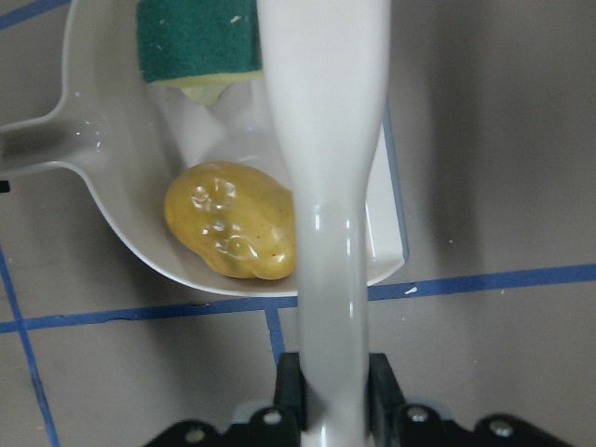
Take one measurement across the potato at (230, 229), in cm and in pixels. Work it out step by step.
Real size ≈ 7.0 cm
Edges: (230, 162), (230, 277)
Size in pixels = 277 − 162 = 115 px
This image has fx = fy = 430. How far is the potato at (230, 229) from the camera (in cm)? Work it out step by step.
Distance = focal length × real size / size in pixels = 430 × 7.0 / 115 = 26.2 cm
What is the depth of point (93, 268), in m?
0.344
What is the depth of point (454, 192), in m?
0.255
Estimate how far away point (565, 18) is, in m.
0.222
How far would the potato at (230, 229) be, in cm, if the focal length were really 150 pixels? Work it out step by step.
Distance = focal length × real size / size in pixels = 150 × 7.0 / 115 = 9.1 cm
